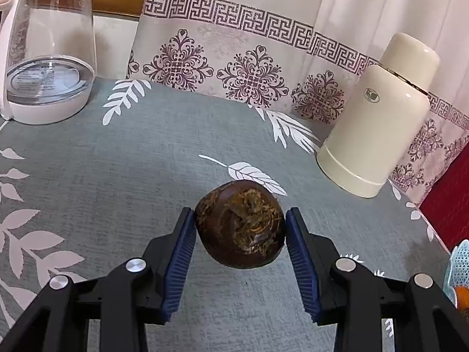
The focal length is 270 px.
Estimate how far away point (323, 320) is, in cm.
6.3
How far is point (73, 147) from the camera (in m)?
0.26
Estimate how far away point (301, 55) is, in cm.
49.3
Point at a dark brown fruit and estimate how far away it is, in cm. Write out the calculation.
Pixel: (240, 221)
Edges: (199, 235), (282, 215)
Size in pixels = sqrt((282 - 199)**2 + (235 - 215)**2) = 85 px
True size ~ 3.8 cm
Depth = focal length * true size / size in pixels = 270 * 3.8 / 85 = 12.1 cm
